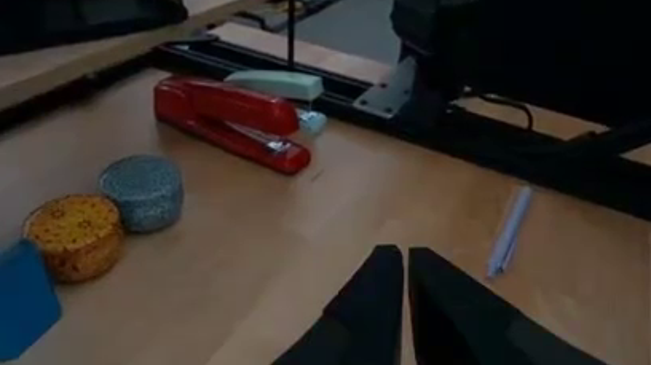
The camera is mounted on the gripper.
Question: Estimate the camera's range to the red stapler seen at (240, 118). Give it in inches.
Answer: Around 20.0 inches.

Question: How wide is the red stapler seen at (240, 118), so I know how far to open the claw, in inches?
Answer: Around 2.5 inches.

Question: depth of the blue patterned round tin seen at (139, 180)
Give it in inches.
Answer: Around 15.9 inches.

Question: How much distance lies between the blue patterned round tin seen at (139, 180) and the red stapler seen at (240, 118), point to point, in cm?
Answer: Around 13.2 centimeters.

